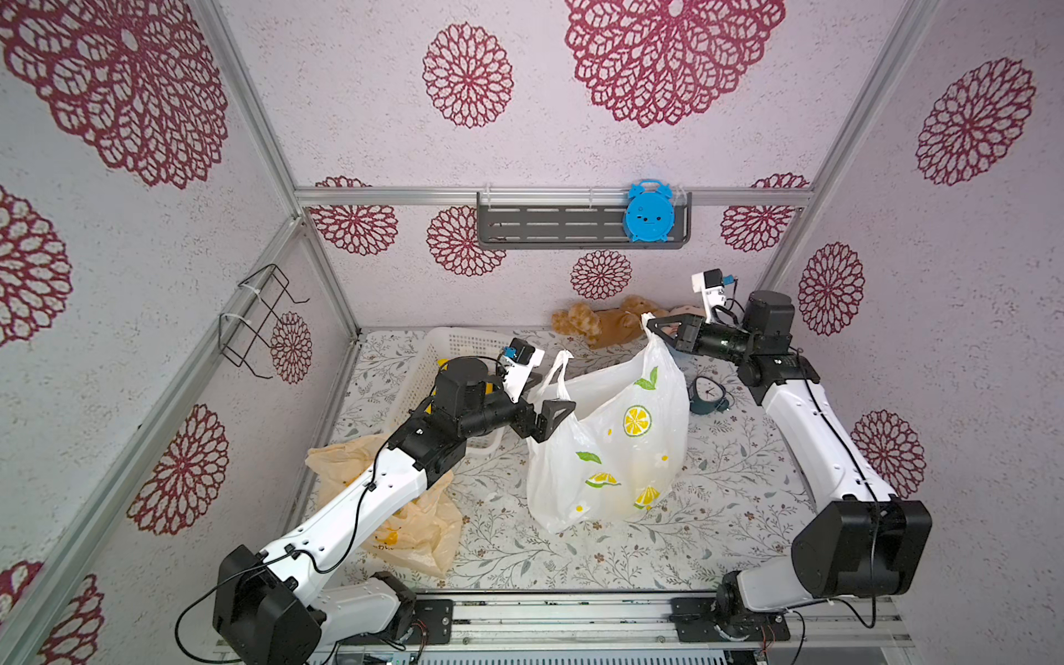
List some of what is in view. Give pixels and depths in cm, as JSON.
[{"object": "dark green alarm clock", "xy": [711, 396], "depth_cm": 103.8}]
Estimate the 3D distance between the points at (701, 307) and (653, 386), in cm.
53.2
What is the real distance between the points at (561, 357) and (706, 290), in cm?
26.9
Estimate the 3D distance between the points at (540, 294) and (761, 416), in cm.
66.7
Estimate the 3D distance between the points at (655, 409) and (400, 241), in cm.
74.7
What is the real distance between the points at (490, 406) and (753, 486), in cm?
67.7
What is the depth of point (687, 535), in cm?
86.0
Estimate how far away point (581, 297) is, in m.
1.213
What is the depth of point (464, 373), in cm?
55.0
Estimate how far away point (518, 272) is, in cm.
113.4
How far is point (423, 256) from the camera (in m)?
1.086
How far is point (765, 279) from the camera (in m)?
1.130
